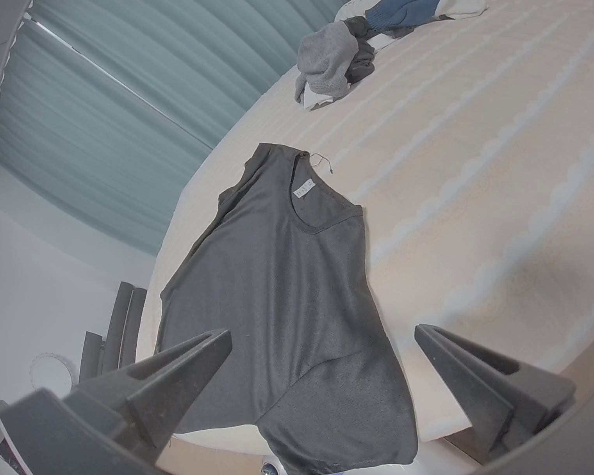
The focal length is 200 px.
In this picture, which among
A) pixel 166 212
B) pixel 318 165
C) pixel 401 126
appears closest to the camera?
pixel 401 126

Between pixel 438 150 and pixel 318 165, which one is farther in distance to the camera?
pixel 318 165

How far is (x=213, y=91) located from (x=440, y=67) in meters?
1.548

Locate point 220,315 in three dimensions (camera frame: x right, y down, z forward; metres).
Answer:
(-0.127, 0.128, 0.313)

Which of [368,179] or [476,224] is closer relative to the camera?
[476,224]

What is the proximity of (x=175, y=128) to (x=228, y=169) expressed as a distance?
3.770ft

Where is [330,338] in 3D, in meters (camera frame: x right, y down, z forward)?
(0.029, 0.091, 0.168)

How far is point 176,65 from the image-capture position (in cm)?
103.2

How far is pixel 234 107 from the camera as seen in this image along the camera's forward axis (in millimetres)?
1336

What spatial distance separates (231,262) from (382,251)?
269 mm

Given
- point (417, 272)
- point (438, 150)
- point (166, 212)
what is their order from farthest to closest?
point (166, 212), point (438, 150), point (417, 272)

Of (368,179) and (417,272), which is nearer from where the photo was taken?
(417,272)

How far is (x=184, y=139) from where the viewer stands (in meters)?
1.440

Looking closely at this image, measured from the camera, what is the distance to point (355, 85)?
35.4 centimetres

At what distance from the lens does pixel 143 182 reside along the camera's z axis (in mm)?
1637

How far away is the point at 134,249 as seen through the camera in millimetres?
2242

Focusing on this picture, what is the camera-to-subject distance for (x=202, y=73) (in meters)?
1.121

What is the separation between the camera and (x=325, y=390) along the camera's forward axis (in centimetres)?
14.7

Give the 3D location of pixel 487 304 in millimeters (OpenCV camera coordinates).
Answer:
(129, 48, 99)

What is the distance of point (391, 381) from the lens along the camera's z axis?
0.116 metres

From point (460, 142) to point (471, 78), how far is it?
0.128 metres

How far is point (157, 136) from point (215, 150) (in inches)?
24.54

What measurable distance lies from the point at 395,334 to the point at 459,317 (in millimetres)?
50
